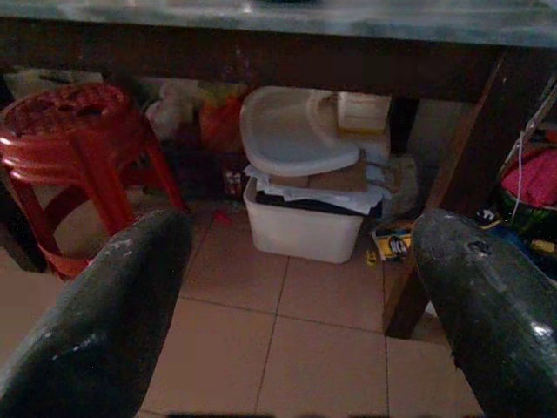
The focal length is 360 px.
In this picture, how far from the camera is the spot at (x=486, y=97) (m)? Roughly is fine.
0.43m
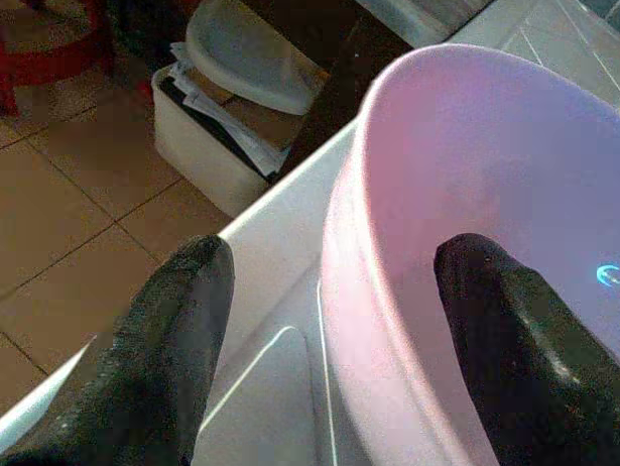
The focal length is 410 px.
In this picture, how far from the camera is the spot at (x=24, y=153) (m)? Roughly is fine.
0.83m
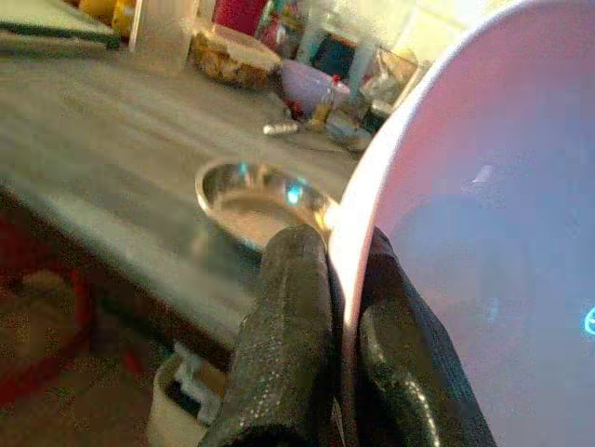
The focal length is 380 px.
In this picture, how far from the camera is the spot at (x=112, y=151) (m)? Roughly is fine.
0.33m
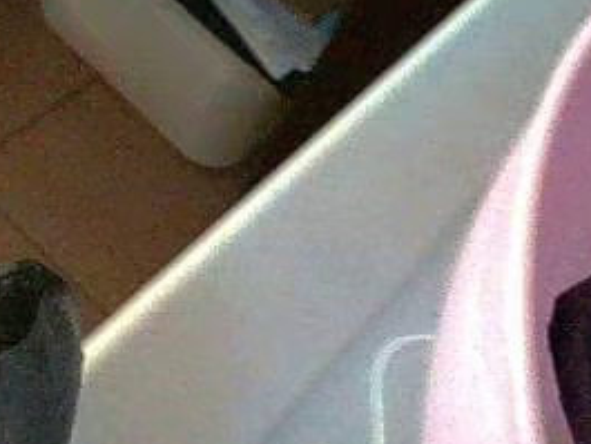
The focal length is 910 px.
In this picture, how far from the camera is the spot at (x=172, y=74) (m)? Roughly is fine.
0.84m
